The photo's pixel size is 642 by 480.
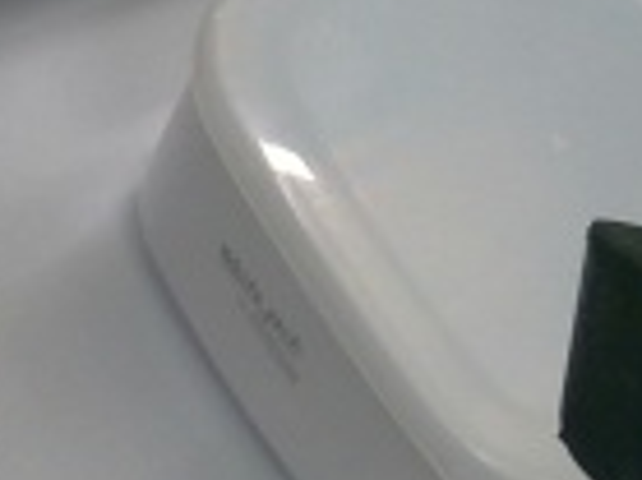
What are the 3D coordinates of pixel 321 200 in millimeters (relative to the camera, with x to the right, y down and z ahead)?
(-1, -6, 168)

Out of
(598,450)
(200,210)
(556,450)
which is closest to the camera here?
(598,450)

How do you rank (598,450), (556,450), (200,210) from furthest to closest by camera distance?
(200,210) > (556,450) > (598,450)

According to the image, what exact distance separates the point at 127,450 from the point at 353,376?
0.058m

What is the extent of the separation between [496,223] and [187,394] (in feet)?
0.249

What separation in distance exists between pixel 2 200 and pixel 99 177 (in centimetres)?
2.4

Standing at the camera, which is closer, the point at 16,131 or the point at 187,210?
the point at 187,210

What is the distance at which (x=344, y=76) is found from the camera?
0.598 ft

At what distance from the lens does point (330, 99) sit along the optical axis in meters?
0.179

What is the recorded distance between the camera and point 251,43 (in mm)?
176

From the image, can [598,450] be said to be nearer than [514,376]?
Yes

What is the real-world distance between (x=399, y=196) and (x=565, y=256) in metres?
0.034

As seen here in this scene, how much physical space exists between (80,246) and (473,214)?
8.8cm

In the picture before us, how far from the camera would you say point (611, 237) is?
0.345ft

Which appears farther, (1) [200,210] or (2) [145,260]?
(2) [145,260]

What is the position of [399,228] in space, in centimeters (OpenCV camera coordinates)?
(1.3, -0.2, 17.3)

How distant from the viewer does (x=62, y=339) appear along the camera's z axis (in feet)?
0.677

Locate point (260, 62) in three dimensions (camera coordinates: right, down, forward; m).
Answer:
(-0.011, -0.030, 0.175)

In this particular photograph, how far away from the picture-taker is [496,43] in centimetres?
20.4

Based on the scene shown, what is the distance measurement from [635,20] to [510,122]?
51 millimetres

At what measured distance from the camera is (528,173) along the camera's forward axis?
0.192 meters

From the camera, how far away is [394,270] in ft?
0.552

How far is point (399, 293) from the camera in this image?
6.57 inches
